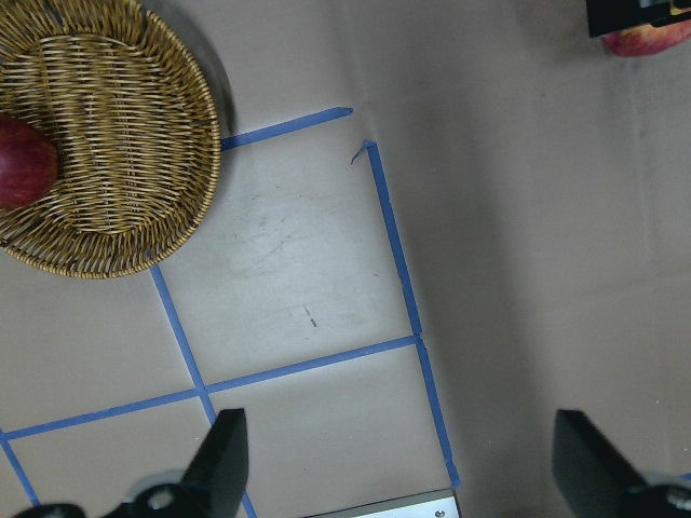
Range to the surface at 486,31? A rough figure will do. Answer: 44 cm
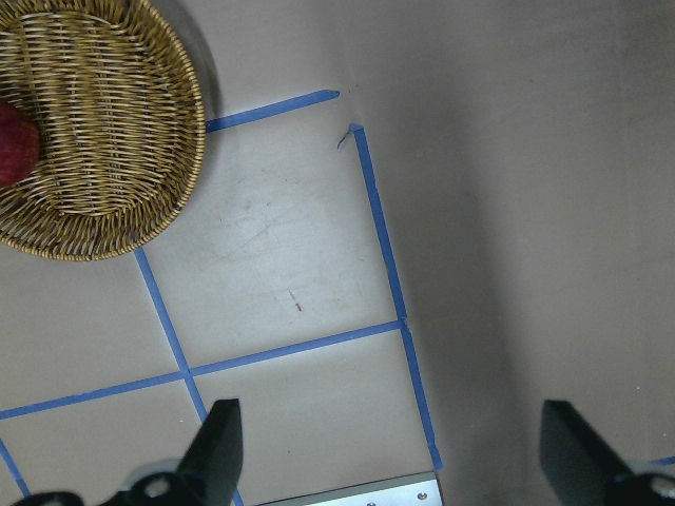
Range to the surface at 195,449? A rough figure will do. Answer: 12 cm
